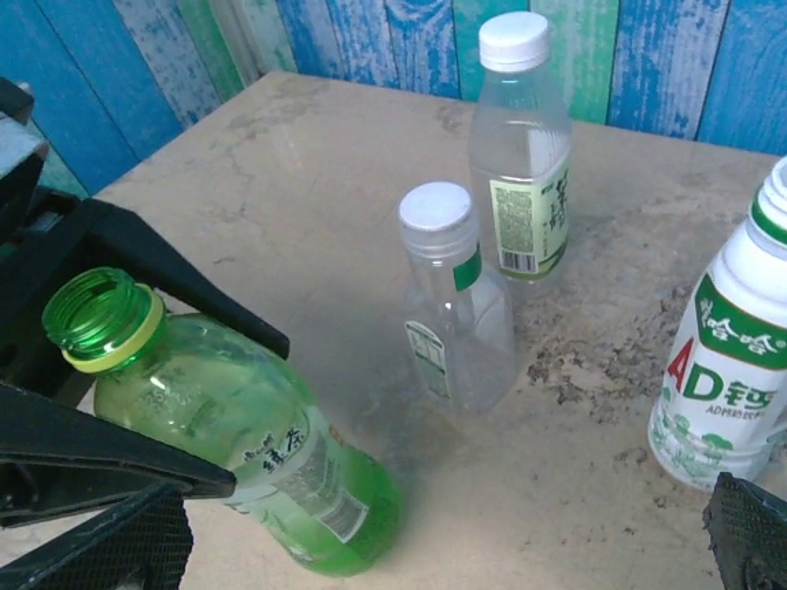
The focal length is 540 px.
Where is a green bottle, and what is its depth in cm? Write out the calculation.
Position in the image: (187, 383)
Opposite edges: (197, 454), (270, 353)
Apparent size = sqrt((270 - 197)^2 + (454 - 353)^2) = 125 px
True size: about 4.1 cm
Distance from the camera = focal length * true size / apparent size = 540 * 4.1 / 125 = 17.7 cm
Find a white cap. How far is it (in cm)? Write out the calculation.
Position in the image: (513, 40)
Opposite edges: (480, 44), (549, 39)
Apparent size = sqrt((549 - 480)^2 + (44 - 39)^2) = 69 px
True size: about 3.7 cm
Distance from the camera = focal length * true size / apparent size = 540 * 3.7 / 69 = 29.0 cm
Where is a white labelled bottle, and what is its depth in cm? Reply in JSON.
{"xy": [772, 305], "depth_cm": 20.3}
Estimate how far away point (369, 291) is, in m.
0.468
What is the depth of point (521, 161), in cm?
33.3
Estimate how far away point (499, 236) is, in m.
0.387
